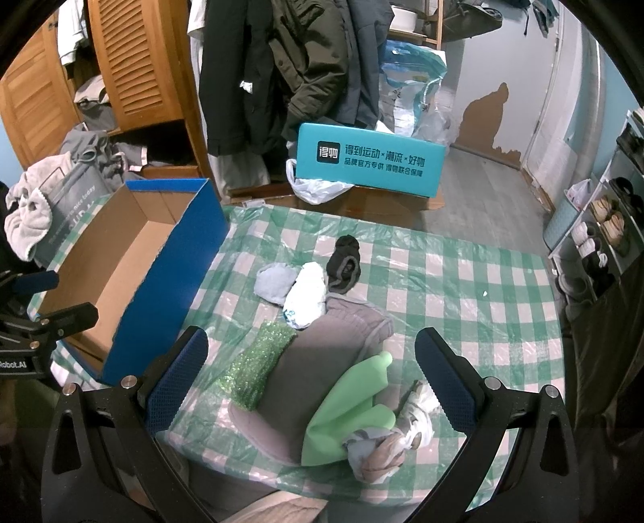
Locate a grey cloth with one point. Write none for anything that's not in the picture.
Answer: (322, 354)
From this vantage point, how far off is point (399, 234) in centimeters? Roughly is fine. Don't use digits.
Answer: Thirty-eight centimetres.
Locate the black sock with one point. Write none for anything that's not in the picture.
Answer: (344, 264)
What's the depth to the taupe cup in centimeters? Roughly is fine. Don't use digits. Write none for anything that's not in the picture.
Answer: none
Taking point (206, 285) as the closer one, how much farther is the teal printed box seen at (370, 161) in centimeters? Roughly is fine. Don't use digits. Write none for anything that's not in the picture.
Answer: Seventeen centimetres.
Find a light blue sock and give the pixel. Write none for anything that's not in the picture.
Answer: (276, 284)
